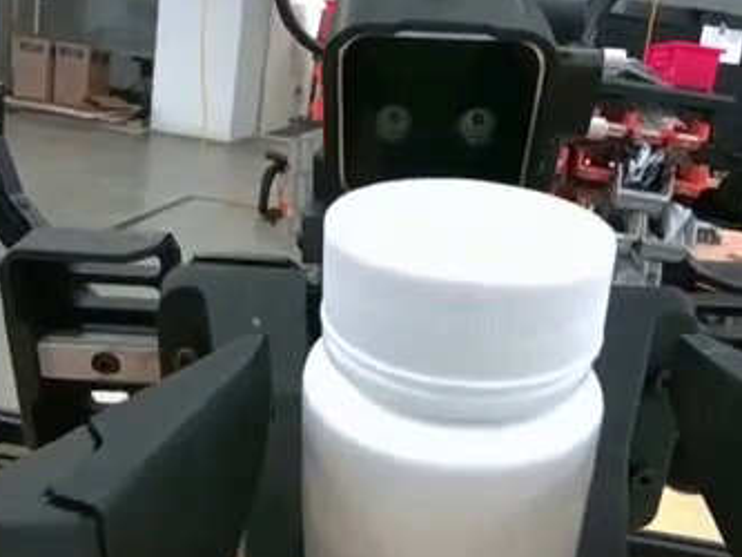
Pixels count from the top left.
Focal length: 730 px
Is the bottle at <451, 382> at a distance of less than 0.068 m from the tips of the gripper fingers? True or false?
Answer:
true
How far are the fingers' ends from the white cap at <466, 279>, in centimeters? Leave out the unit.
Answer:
3.7
